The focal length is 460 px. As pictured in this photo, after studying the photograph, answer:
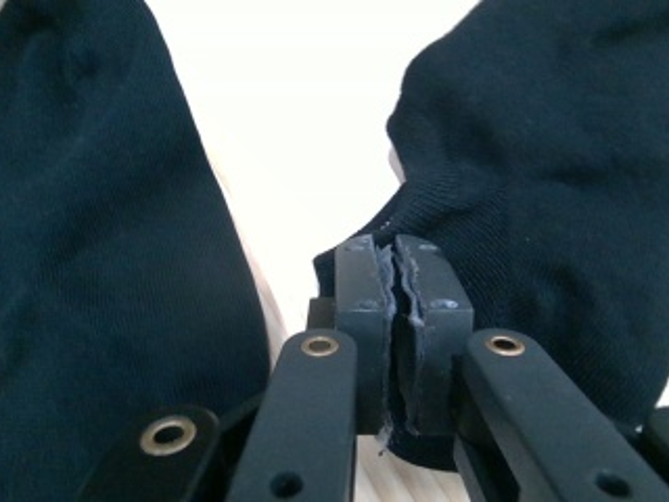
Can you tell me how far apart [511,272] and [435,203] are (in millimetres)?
21

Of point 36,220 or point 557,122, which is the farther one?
point 36,220

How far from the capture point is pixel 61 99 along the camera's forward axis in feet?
0.47

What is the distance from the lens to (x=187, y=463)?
0.05 metres

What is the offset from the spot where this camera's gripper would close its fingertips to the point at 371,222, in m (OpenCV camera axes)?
(-0.002, -0.014, 0.012)

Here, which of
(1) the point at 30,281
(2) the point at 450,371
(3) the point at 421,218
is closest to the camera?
(2) the point at 450,371

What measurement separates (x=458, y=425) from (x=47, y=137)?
5.42 inches

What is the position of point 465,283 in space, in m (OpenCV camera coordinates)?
(0.026, 0.006, 0.089)

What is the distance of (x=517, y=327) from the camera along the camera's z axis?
0.280ft

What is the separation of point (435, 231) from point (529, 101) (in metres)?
0.04

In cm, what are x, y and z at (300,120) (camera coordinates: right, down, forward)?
(-1.0, -4.0, 13.8)

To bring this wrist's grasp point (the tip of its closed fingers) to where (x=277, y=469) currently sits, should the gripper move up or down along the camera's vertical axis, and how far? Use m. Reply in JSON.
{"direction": "down", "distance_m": 0.017}

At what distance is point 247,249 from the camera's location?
0.416 feet

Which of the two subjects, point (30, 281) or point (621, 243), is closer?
point (621, 243)

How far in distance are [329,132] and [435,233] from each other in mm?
56

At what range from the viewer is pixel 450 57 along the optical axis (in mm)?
114

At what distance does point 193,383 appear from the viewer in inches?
3.72

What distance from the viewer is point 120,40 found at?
0.455 feet

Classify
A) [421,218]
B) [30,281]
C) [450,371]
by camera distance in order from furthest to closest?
[30,281]
[421,218]
[450,371]

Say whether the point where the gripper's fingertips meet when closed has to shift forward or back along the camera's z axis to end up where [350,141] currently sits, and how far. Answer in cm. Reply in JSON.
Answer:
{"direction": "forward", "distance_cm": 2.0}

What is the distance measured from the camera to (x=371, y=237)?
0.321 feet

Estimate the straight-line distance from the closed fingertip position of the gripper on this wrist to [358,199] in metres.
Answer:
0.03

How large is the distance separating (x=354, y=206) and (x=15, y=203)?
0.09m

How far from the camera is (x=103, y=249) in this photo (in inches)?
4.85

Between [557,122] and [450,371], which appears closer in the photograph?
[450,371]

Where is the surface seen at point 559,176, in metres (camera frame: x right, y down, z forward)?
(0.048, -0.016, 0.095)

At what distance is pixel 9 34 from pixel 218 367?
13.6cm
